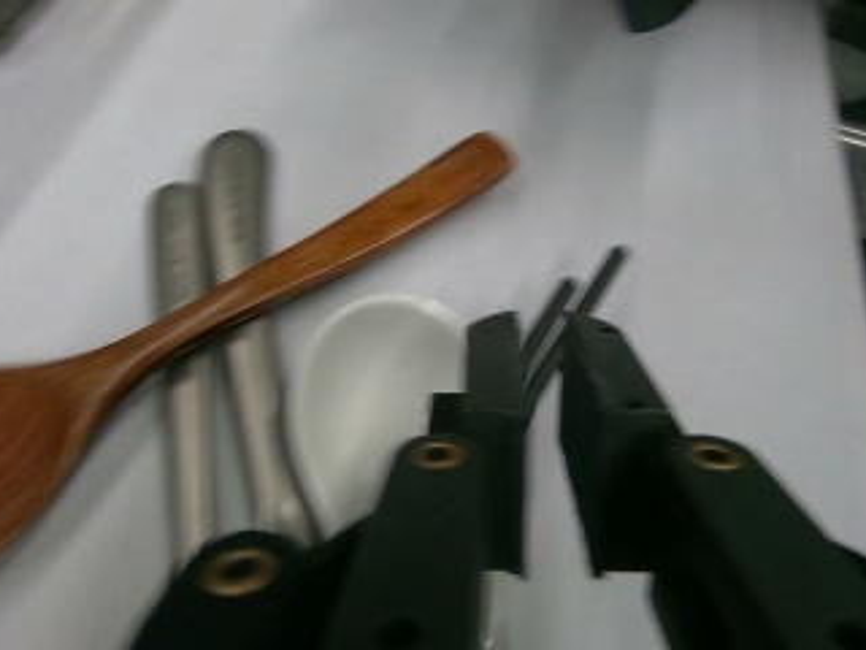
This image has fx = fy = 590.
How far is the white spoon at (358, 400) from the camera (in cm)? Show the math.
Actual size: about 4.4 cm
Edge pixels: (307, 471), (432, 300)
Size in pixels = sqrt((432 - 307)^2 + (471 - 300)^2) = 212 px
Depth = focal length * actual size / size in pixels = 590 * 4.4 / 212 = 12.2 cm
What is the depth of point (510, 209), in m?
0.17
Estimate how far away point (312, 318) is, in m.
0.14
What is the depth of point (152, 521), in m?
0.12
